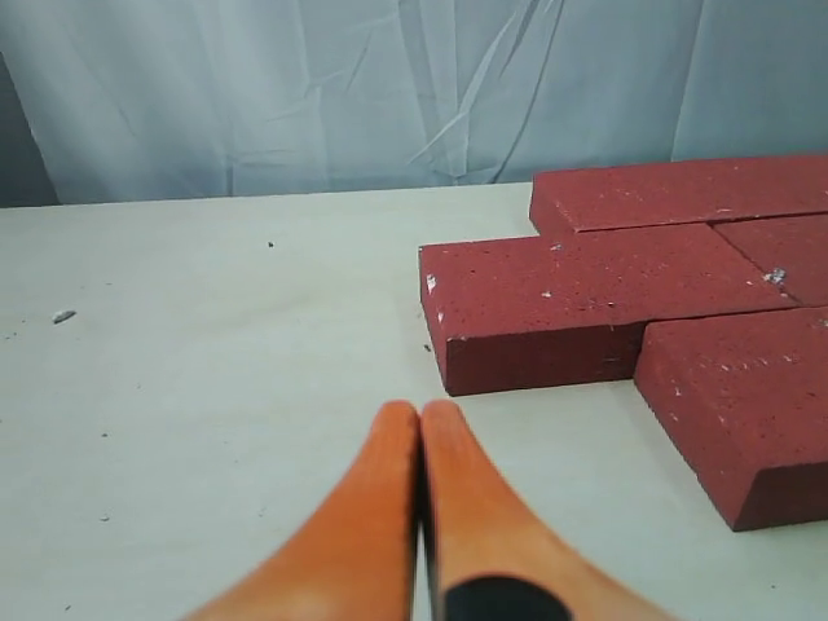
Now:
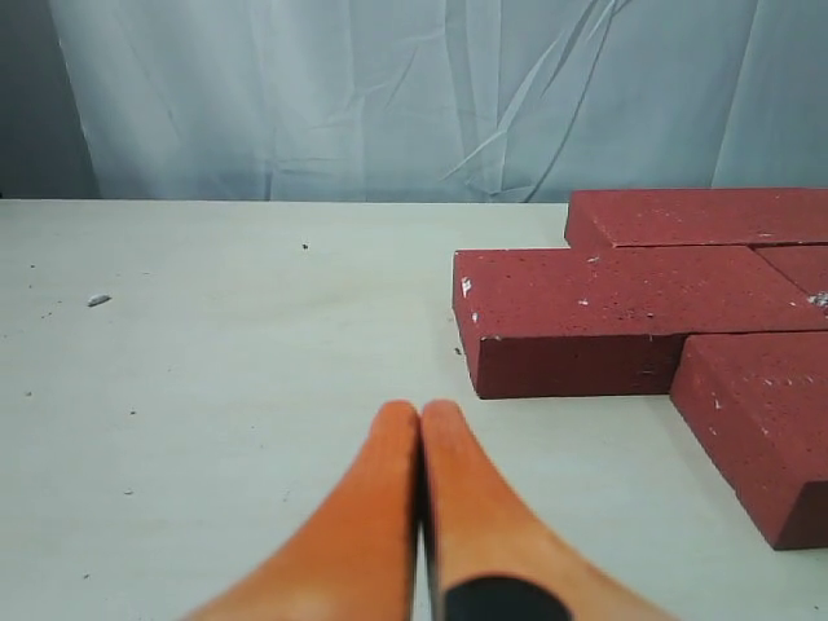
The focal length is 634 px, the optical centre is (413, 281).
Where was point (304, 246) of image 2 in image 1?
[270, 244]
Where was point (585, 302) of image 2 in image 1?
[548, 294]
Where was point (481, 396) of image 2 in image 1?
[451, 393]
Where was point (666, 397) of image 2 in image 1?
[631, 382]
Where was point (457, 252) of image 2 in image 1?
[421, 248]
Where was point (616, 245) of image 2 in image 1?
[578, 230]
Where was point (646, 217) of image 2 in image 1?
[607, 199]
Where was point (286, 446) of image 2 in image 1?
[260, 460]
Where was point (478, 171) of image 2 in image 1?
[441, 154]
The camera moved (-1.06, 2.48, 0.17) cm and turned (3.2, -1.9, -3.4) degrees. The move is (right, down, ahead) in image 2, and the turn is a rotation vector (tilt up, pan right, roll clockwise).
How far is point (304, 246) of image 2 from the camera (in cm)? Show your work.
Same point in image 1: (270, 244)
Lens distortion: small
With the camera's turn undone = (270, 244) rotated by (-3.2, 1.9, 3.4) degrees = (294, 272)
Parallax in y = 272 − 246 = 26 px
Pixels from centre = 272 − 281 = -9 px
Depth = (focal length × move down − pixels from centre × move ahead) ÷ parallax = (634 × 2.48 − (-9) × 0.17) ÷ 26 = (1572.32 − (-1.53)) ÷ 26 = 1573.85 ÷ 26 = 60.5 cm
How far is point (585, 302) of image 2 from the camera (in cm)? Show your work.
Same point in image 1: (548, 294)
Lens distortion: small
With the camera's turn undone = (548, 294) rotated by (-3.2, 1.9, 3.4) degrees = (569, 338)
Parallax in y = 338 − 302 = 36 px
Pixels from centre = 338 − 281 = 57 px
Depth = (focal length × move down − pixels from centre × move ahead) ÷ parallax = (634 × 2.48 − 57 × 0.17) ÷ 36 = (1572.32 − 9.69) ÷ 36 = 1562.63 ÷ 36 = 43.4 cm
